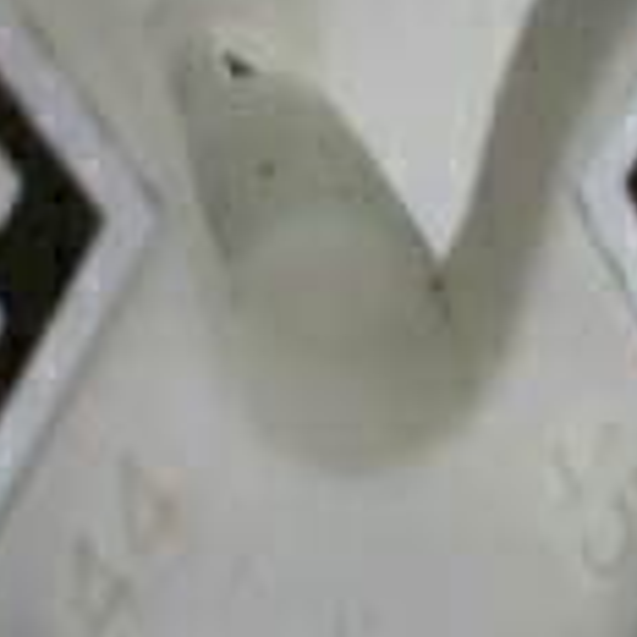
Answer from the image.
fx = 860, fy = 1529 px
What's the depth of pixel (332, 46) in this frame?
A. 11 centimeters B. 18 centimeters
B.
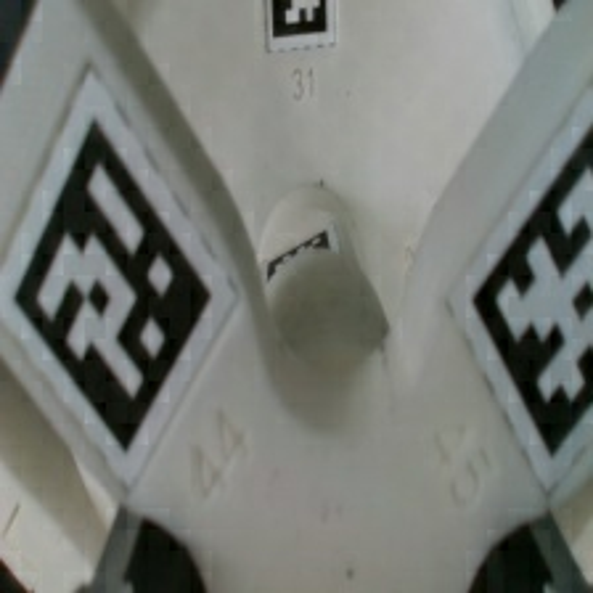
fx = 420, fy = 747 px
What's the depth of pixel (311, 530) in this frame?
A. 11 centimeters B. 7 centimeters
B.
